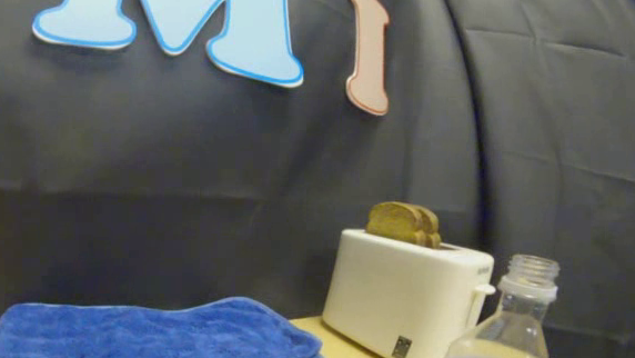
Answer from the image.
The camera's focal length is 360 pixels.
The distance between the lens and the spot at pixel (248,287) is 47.8 cm.
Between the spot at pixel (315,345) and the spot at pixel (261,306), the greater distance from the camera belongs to the spot at pixel (261,306).
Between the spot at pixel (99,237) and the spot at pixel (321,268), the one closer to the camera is the spot at pixel (99,237).
